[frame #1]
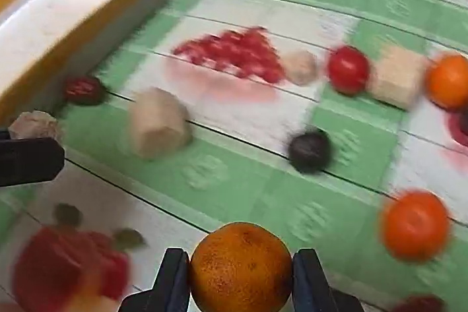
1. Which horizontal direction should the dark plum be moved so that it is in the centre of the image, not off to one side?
left
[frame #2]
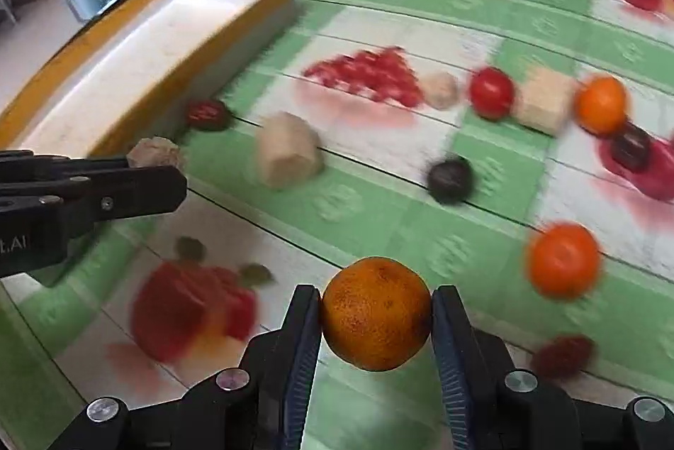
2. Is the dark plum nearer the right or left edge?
right
